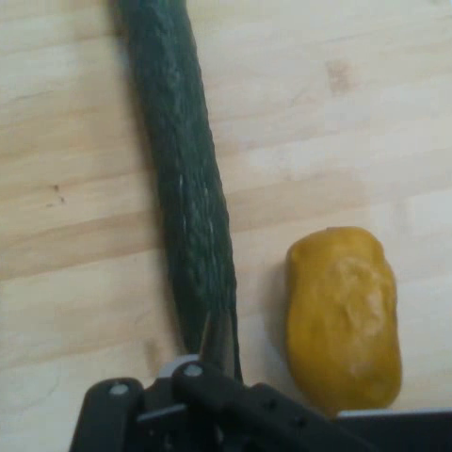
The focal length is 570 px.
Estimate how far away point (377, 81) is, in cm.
35.1
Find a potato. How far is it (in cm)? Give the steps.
Location: (344, 316)
Opposite edges: (286, 324), (396, 317)
Size in the image = √((396 - 286)² + (324 - 317)²) = 110 px
True size ≈ 5.2 cm
Depth = focal length · true size / size in the image = 570 · 5.2 / 110 = 26.9 cm
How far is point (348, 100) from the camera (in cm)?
34.7
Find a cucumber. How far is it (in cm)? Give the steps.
Location: (179, 160)
Opposite edges: (157, 194), (220, 182)
Size in the image = √((220 - 157)² + (194 - 182)²) = 64 px
True size ≈ 3.4 cm
Depth = focal length · true size / size in the image = 570 · 3.4 / 64 = 30.3 cm
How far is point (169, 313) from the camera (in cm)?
31.1
